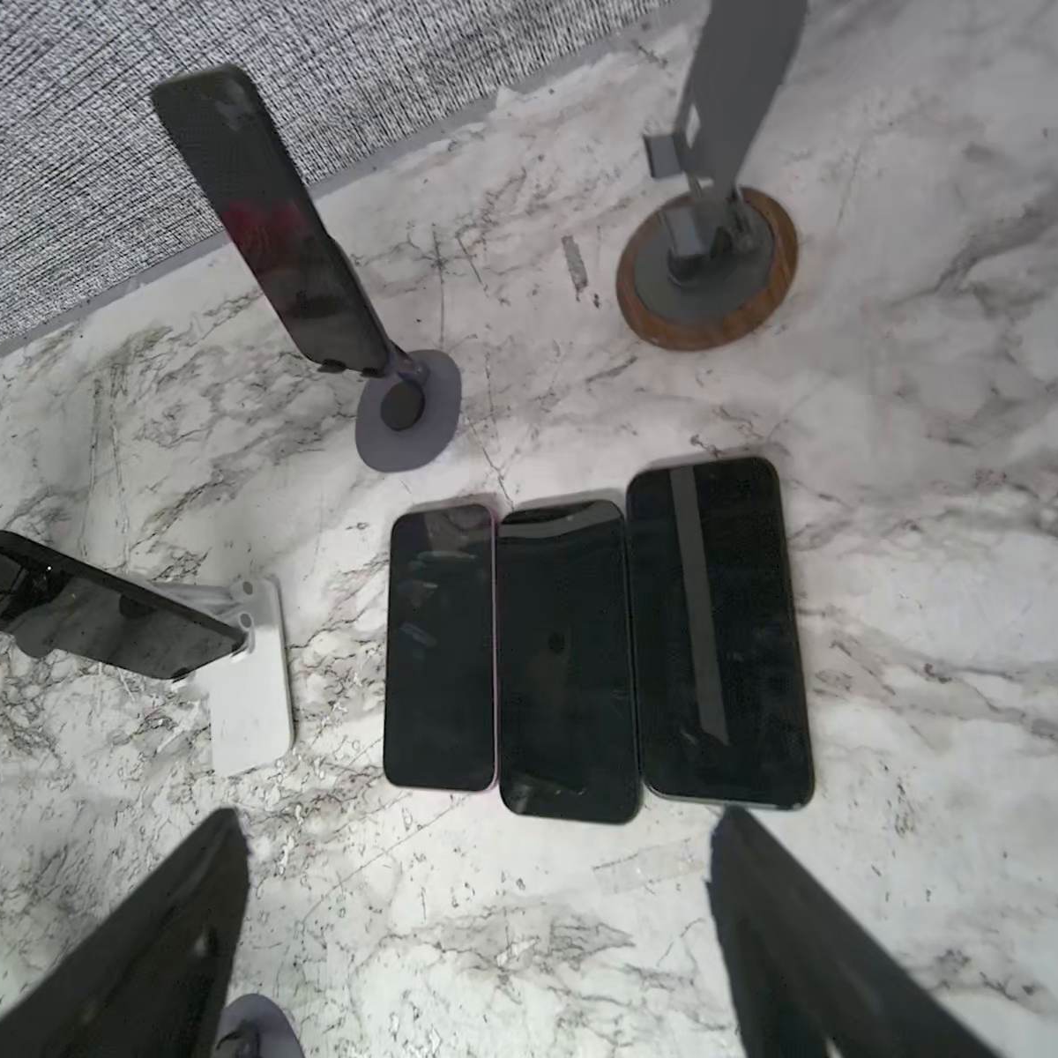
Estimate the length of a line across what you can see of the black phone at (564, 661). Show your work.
Actual size ≈ 6.8 cm
Opposite edges: (498, 663), (630, 661)
Apparent size = sqrt((630 - 498)^2 + (663 - 661)^2) = 132 px
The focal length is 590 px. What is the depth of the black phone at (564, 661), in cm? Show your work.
Depth = focal length * actual size / apparent size = 590 * 6.8 / 132 = 30.4 cm
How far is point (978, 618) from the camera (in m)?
0.239
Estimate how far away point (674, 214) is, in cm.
27.3
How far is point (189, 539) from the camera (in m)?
0.462
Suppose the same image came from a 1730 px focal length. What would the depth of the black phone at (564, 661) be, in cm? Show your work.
Depth = focal length * actual size / apparent size = 1730 * 6.8 / 132 = 89.1 cm
